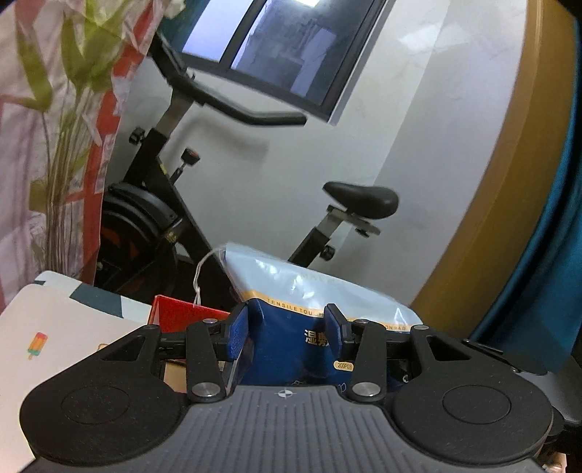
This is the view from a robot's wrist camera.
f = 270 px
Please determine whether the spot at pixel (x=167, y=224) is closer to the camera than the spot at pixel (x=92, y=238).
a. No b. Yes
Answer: a
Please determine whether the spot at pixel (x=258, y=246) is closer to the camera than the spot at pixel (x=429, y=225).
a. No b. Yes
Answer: a
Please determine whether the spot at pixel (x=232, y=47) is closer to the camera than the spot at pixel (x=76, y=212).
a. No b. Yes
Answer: a
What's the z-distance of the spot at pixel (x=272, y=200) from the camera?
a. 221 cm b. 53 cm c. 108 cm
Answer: c
